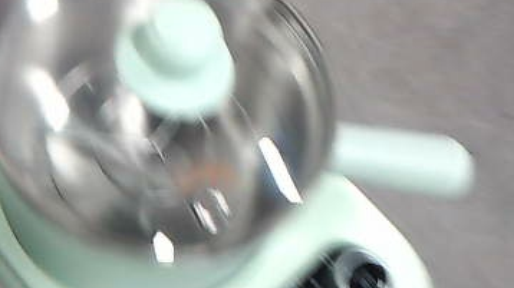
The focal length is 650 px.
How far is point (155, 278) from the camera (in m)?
0.28
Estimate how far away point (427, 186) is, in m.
0.34
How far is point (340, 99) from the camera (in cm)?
48.9
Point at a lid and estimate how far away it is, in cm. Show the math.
Location: (157, 92)
Edges: (2, 13), (306, 187)
Size in pixels = sqrt((306 - 2)^2 + (187 - 13)^2) = 350 px
Physical size: about 15.0 cm
Distance = focal length * physical size / size in pixels = 650 * 15.0 / 350 = 27.9 cm
